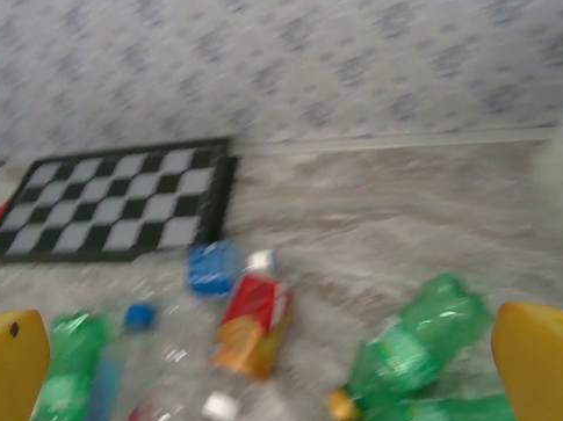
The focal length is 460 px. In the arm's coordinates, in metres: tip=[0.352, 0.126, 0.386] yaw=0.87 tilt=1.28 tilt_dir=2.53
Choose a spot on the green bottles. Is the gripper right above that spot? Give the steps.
Green bottles: pixel (414, 342)
Where the gripper would land: below the image
Offset right in the image ≈ 0.036 m
Offset up in the image ≈ 0.123 m
Image right, in the arm's axes = (cos(yaw), sin(yaw)) = (cos(0.87), sin(0.87)) = (0.645, 0.764)
Image up, in the arm's axes = (-sin(yaw), cos(yaw)) = (-0.764, 0.645)
Move = offset right × image right + offset up × image up = 0.036 × (0.645, 0.764) + 0.123 × (-0.764, 0.645) = (-0.071, 0.107) m
Goal = tip + move = (0.352, 0.126) + (-0.071, 0.107) = (0.281, 0.233) m
Length of the move = √((-0.071)² + 0.107²) = 0.128 m
Lined up (within 0.02 m)? 0.128 ≥ 0.02, so no
